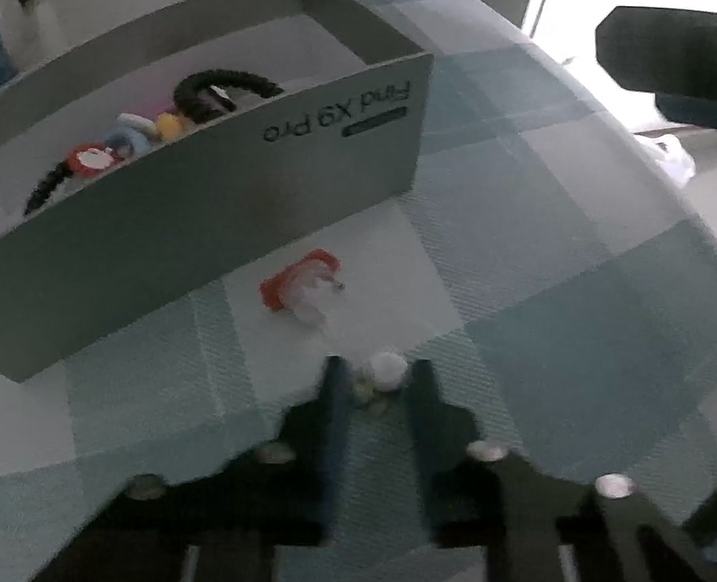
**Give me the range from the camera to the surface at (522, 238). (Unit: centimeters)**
15.1 centimeters

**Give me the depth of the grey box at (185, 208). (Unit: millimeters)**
108 millimeters

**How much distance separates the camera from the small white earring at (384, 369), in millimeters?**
116 millimeters

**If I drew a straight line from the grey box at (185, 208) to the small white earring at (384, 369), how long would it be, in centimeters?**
7.1 centimeters

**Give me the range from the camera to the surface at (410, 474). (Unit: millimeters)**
114 millimeters

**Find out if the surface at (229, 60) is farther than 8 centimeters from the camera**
yes

